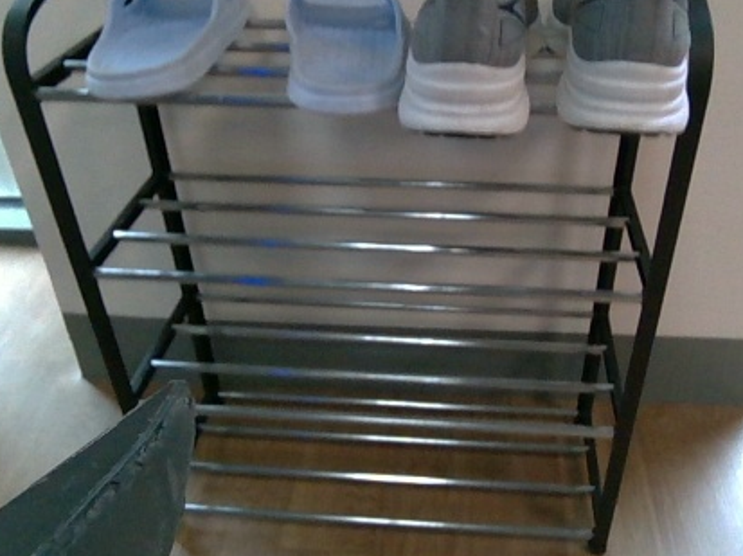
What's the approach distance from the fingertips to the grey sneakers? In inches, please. 15.7
